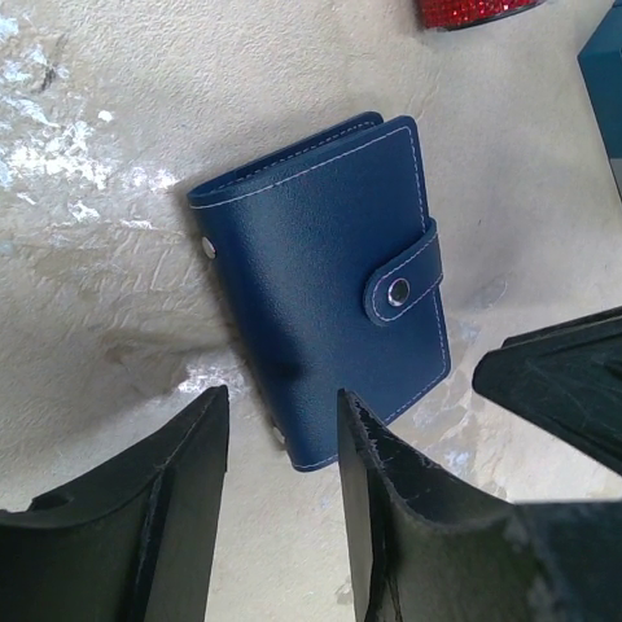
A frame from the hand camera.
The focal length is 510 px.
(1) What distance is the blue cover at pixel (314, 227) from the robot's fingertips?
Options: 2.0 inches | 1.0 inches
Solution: 2.0 inches
